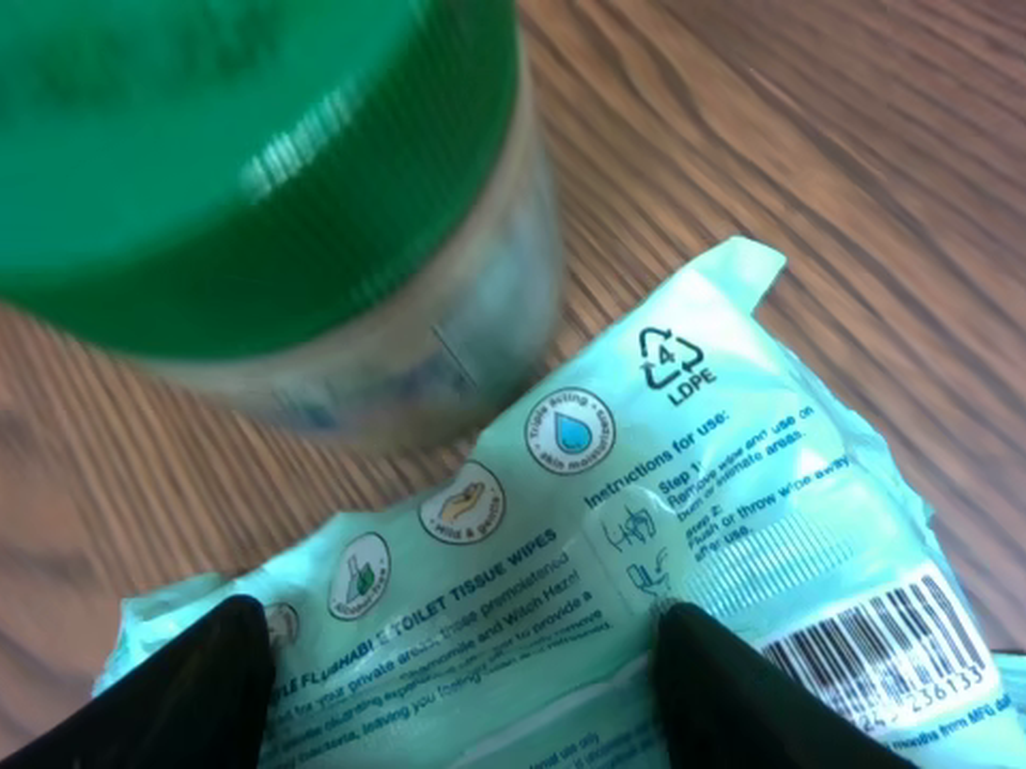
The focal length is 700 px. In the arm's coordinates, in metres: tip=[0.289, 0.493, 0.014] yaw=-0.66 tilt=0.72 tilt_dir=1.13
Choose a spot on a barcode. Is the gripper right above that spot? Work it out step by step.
Barcode: at (888, 658)
Where the gripper would land: (469, 636)
Gap right in the image ≈ 0.052 m
Gap up in the image ≈ -0.002 m
Image right, in the arm's axes = (cos(yaw), sin(yaw)) = (cos(-0.66), sin(-0.66)) = (0.790, -0.613)
Image up, in the arm's axes = (-sin(yaw), cos(yaw)) = (0.613, 0.790)
Move = gap right × image right + gap up × image up = 0.052 × (0.790, -0.613) + (-0.002) × (0.613, 0.790) = (0.040, -0.033) m
Goal = tip + move = (0.289, 0.493) + (0.040, -0.033) = (0.329, 0.460) m
Distance to move = √(0.040² + (-0.033)²) = 0.052 m
Lined up (within 0.02 m)? 0.052 ≥ 0.02, so no
